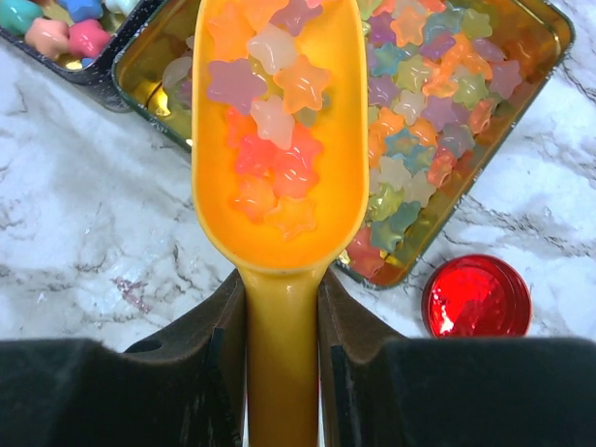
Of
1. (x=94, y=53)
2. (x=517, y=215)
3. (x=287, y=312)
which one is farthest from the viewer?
(x=517, y=215)

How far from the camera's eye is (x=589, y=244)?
241 mm

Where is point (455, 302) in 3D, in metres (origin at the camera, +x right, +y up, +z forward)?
(0.096, -0.048, 0.230)

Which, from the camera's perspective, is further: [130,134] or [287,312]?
[130,134]

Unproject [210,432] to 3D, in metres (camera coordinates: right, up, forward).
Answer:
(-0.017, -0.041, 0.075)

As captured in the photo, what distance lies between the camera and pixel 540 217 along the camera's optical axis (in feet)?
0.787

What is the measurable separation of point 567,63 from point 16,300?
0.373 meters

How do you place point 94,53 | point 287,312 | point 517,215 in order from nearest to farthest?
point 287,312
point 94,53
point 517,215

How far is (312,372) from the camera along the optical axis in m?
0.117

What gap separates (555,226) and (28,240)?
323 millimetres

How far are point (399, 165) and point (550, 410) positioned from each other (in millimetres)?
203

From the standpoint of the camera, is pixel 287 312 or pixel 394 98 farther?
pixel 394 98

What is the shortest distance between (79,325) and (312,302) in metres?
0.168

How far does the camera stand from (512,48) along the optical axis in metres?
0.220

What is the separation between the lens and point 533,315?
0.775 ft

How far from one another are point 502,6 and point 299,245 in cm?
19.2

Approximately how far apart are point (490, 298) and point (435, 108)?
120mm

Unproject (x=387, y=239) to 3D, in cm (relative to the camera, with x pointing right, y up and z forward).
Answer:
(5.2, -0.9, 22.0)

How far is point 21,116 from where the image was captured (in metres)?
0.222

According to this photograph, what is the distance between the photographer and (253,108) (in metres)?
0.126

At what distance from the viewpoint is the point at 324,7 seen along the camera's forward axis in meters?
0.128

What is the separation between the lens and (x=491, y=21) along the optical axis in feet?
0.718
